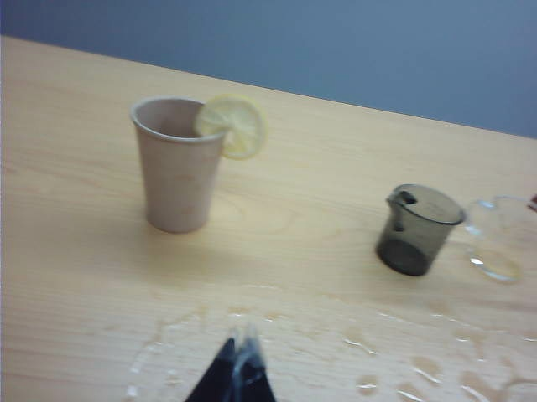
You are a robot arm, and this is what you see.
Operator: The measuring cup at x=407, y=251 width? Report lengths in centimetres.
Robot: 5.0 centimeters
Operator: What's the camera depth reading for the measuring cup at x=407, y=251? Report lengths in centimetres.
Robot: 32.2 centimeters
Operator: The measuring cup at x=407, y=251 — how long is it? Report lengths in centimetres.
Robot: 8.0 centimeters
